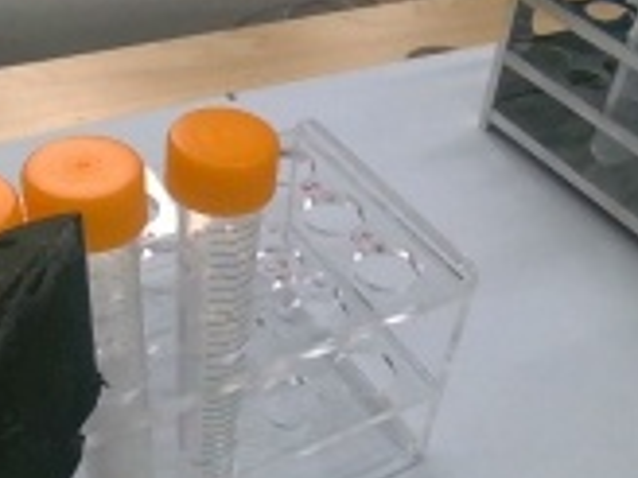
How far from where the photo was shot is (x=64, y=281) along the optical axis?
0.09 meters

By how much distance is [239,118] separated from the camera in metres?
0.16

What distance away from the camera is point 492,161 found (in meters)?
0.38

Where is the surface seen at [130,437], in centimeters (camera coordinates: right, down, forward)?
(-4.0, 4.2, 17.9)

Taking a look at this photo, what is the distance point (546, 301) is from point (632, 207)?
0.196 feet

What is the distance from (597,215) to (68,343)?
303mm

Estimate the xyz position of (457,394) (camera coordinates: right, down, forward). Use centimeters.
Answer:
(4.5, 5.0, 27.3)

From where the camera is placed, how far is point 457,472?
0.25 metres

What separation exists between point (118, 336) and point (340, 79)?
28.6cm

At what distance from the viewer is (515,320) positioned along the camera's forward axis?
0.30m

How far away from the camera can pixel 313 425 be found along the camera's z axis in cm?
22.9

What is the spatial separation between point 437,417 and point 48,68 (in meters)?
0.30

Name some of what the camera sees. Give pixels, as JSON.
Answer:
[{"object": "clear plastic rack", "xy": [344, 351]}]

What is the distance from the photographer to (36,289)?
0.266 ft

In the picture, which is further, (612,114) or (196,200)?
(612,114)

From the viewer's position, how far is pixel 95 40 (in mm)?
1880

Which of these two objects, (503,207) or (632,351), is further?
(503,207)

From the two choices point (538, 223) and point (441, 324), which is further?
point (538, 223)
